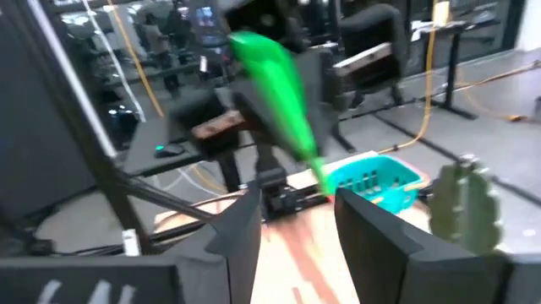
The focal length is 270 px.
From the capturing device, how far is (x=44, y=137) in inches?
94.42

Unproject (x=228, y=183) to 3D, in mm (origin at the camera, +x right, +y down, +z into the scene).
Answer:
(-188, 126, 1109)

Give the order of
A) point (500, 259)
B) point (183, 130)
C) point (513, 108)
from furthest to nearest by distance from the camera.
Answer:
point (513, 108) > point (183, 130) > point (500, 259)

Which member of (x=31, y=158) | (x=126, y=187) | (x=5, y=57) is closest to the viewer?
(x=126, y=187)

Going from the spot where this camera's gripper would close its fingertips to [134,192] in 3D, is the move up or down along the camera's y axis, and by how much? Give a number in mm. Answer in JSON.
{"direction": "down", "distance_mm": 72}

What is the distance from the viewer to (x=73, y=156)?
257.4 centimetres

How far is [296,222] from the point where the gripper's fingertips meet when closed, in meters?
0.658

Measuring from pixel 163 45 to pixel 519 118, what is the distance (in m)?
3.957

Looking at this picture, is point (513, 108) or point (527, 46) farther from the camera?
point (527, 46)

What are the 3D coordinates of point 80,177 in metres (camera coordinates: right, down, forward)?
(-1.898, 0.247, 2.647)

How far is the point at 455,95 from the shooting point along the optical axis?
3431mm

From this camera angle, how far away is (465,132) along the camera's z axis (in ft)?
8.622

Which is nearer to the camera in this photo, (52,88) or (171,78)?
(52,88)

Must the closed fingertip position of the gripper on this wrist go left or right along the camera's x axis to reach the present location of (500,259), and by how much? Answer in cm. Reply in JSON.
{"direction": "right", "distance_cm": 2.2}

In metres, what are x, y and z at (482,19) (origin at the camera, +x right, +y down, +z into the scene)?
(2.320, -1.497, 3.039)

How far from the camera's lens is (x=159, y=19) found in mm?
3189

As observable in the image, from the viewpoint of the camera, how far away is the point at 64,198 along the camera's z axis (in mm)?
2585

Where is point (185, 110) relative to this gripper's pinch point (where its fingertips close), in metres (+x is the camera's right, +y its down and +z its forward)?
(-0.081, -0.052, 0.107)

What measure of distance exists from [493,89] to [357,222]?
435.5cm

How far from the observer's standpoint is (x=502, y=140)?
2.412 metres

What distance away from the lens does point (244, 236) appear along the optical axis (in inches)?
2.75

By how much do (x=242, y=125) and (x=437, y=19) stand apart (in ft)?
9.808

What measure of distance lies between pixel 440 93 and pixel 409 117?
30.42 inches

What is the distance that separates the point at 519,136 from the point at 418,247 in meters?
3.195

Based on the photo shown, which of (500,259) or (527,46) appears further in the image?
(527,46)

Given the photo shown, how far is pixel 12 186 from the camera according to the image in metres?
2.303

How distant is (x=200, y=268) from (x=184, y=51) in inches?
147.80
